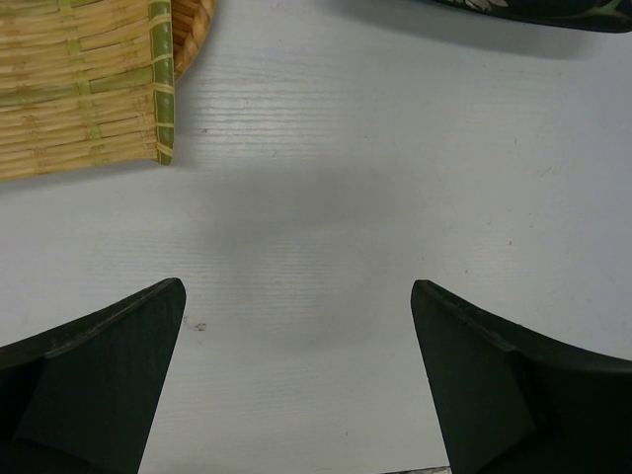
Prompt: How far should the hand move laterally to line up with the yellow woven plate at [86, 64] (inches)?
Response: 4.1 in left

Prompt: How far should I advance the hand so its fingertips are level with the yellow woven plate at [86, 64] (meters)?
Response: approx. 0.102 m

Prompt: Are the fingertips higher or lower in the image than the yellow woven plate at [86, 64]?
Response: lower

